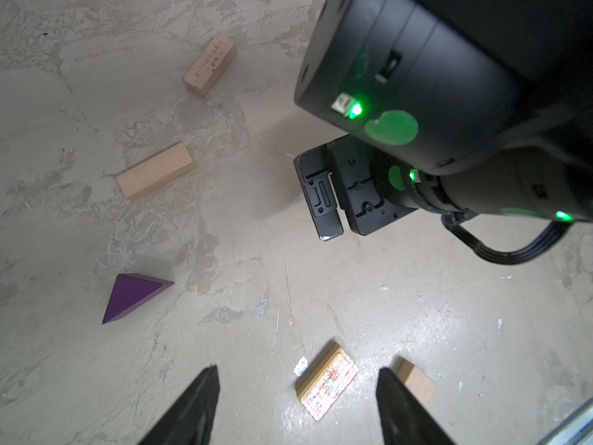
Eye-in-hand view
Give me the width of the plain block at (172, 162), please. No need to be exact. I'd estimate 3 cm.
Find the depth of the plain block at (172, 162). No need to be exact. About 27 cm.
